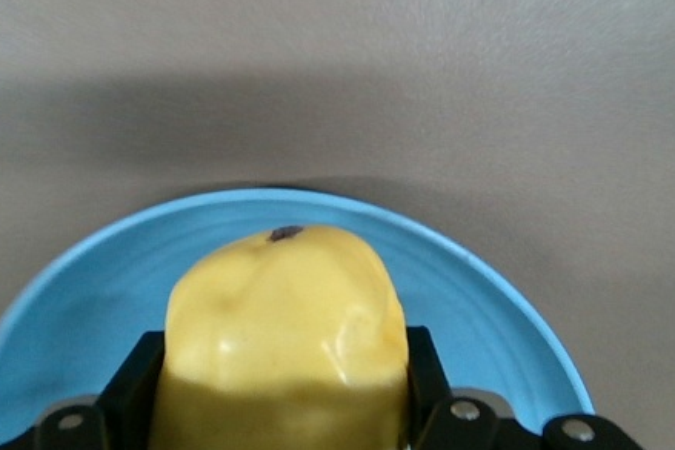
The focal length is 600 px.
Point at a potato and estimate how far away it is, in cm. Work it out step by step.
Position in the image: (279, 361)
Opposite edges: (163, 366), (408, 366)
Span in the image = 408 − 163 = 245 px
Real span ≈ 5.5 cm
Distance from the camera = focal length × real span / span in the image = 600 × 5.5 / 245 = 13.5 cm
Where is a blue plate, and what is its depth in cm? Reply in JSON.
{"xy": [491, 300], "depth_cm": 17.4}
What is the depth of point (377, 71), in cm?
18.3
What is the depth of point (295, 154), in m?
0.188
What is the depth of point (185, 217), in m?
0.176
